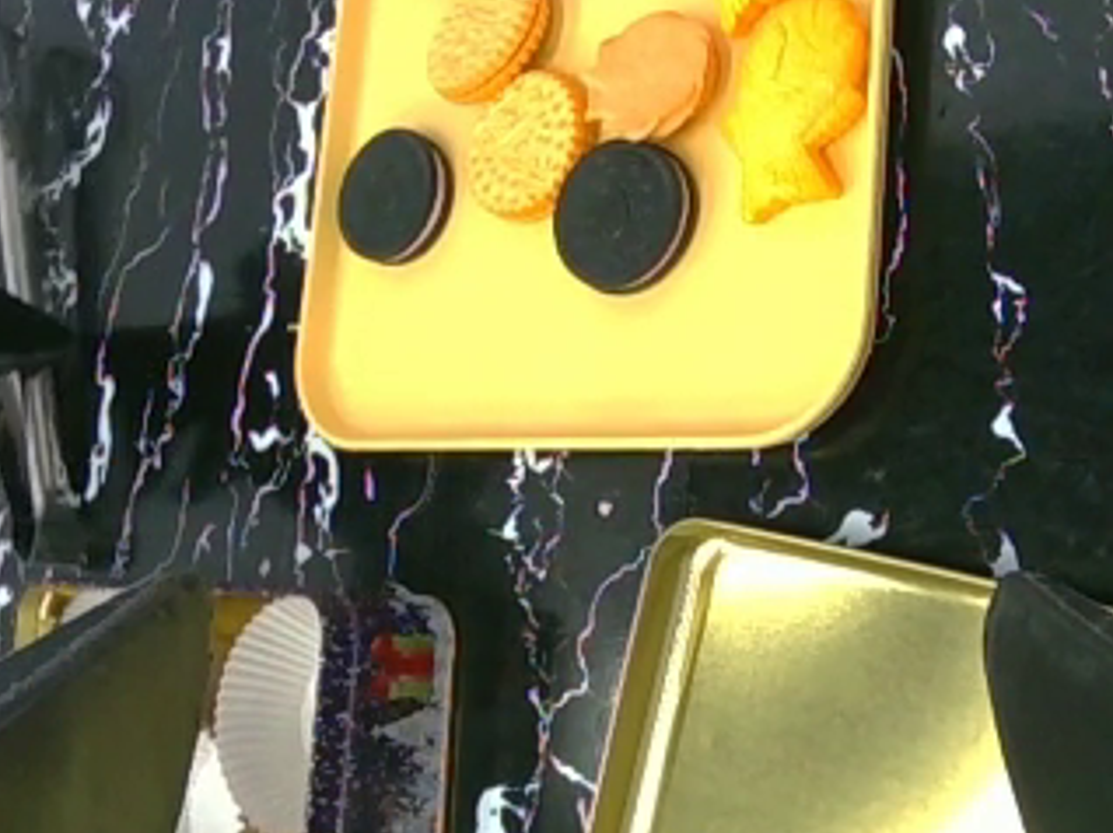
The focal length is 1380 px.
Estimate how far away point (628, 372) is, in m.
0.405
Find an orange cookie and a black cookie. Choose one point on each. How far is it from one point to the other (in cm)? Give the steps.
Orange cookie: at (530, 138), depth ~ 42.8 cm
Black cookie: at (631, 197), depth ~ 40.2 cm
Offset across the image ~ 3.9 cm
Depth offset = 42.8 - 40.2 = 2.6 cm
Distance = sqrt(offset across the image**2 + depth offset**2) = sqrt(3.9**2 + 2.6**2) = 4.7 cm
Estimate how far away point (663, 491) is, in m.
0.394
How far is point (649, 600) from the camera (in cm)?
37.7
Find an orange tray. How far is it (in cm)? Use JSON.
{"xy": [474, 348], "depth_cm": 44.5}
